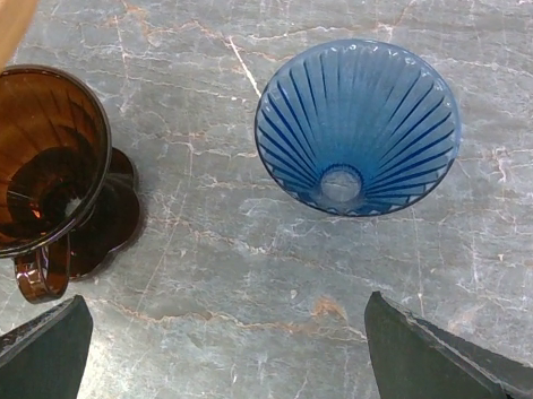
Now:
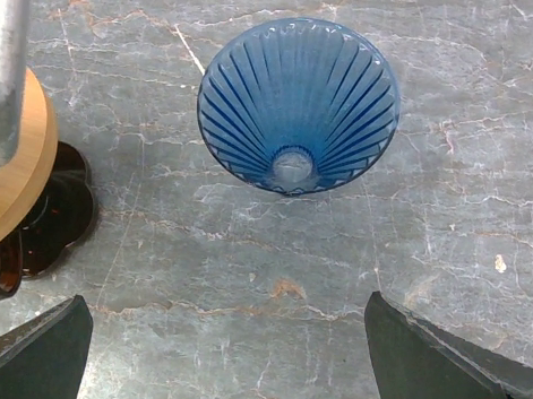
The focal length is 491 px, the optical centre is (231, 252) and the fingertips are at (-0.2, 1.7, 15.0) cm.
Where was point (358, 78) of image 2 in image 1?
[417, 102]
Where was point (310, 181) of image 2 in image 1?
[357, 202]
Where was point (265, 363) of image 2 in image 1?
[302, 381]
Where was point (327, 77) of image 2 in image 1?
[384, 99]
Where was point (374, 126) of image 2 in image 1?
[431, 151]
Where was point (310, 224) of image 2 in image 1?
[355, 244]
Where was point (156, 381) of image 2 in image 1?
[191, 391]
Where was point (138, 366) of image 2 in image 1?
[174, 375]
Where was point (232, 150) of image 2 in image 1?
[284, 167]
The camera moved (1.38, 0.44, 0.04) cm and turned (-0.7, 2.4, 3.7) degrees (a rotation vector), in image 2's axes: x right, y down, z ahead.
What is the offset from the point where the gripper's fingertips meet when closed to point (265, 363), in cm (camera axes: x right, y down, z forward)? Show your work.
In image 1: (302, 381)
Lens distortion: small
With the camera's turn undone = (302, 381) rotated by (0.7, -2.4, -3.7) degrees = (289, 370)
Disparity in x = 289 - 265 = 24 px
Pixels from centre = 289 - 231 = 58 px
Depth = (focal length * move right - pixels from centre * move ahead) / disparity = (491 * 1.38 - 58 * 0.04) / 24 = (677.58 - 2.32) / 24 = 675.26 / 24 = 28.1 cm
Right of the camera = (x - centre x) * depth / focal length = (265 - 231) * 28.1 / 491 = 1.9 cm
Down from the camera = (y - centre y) * depth / focal length = (363 - 252) * 28.1 / 491 = 6.4 cm
From the fingertips = (right, down, depth) - fingertips = (1.9, 6.4, 28.1) - (-0.2, 1.7, 15.0) = (2.1, 4.7, 13.1) cm
Is that point where the fingertips would close? no
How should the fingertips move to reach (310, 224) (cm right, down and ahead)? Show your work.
In image 1: (355, 244)
Lens distortion: small
With the camera's turn undone = (355, 244) rotated by (0.7, -2.4, -3.7) degrees = (332, 231)
Disparity in x = 332 - 310 = 22 px
Pixels from centre = 332 - 231 = 101 px
Depth = (focal length * move right - pixels from centre * move ahead) / disparity = (491 * 1.38 - 101 * 0.04) / 22 = (677.58 - 4.04) / 22 = 673.54 / 22 = 30.6 cm
Right of the camera = (x - centre x) * depth / focal length = (310 - 231) * 30.6 / 491 = 4.9 cm
Down from the camera = (y - centre y) * depth / focal length = (224 - 252) * 30.6 / 491 = -1.7 cm
From the fingertips = (right, down, depth) - fingertips = (4.9, -1.7, 30.6) - (-0.2, 1.7, 15.0) = (5.1, -3.4, 15.6) cm
Is that point where the fingertips would close? no
